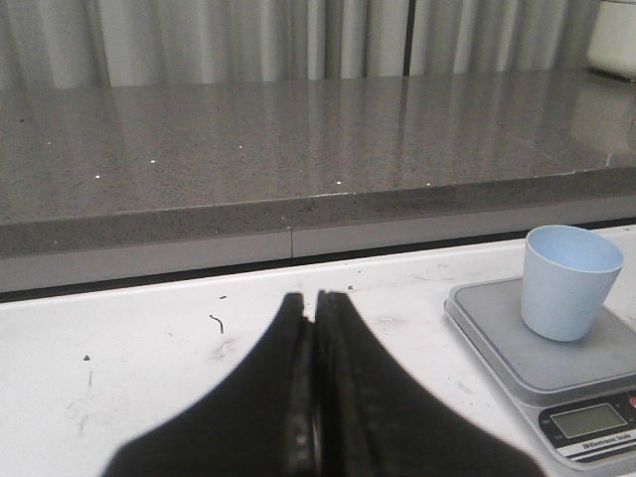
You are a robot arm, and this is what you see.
Operator: Farther one, pixel 254,196 or pixel 595,223?
Robot: pixel 595,223
Operator: Farther one, pixel 495,310 or pixel 379,214?
Robot: pixel 379,214
Operator: Farther one, pixel 431,295 or pixel 452,415?
Robot: pixel 431,295
Operator: How far do you reckon pixel 495,310 is from pixel 379,214? (in inches)
Robot: 7.3 inches
Operator: What depth would a depth sensor at the camera report for pixel 9,193? (in inches)
Robot: 22.7 inches
Operator: Taking depth into account, what's the distance between pixel 254,196 and pixel 431,295? (in inches)
Robot: 9.2 inches
Operator: How far from pixel 452,415 is pixel 9,193? (in inches)
Robot: 25.1 inches
